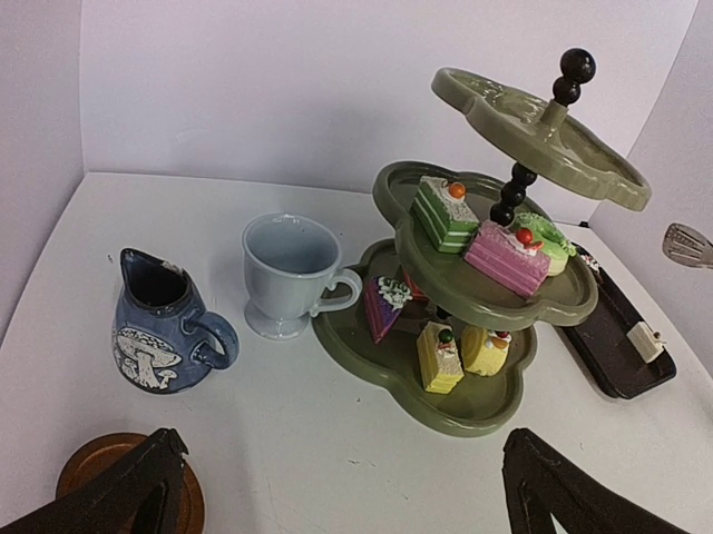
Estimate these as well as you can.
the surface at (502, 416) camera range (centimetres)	33
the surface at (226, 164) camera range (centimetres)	56
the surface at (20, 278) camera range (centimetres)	30
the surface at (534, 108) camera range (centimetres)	33
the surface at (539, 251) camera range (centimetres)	29
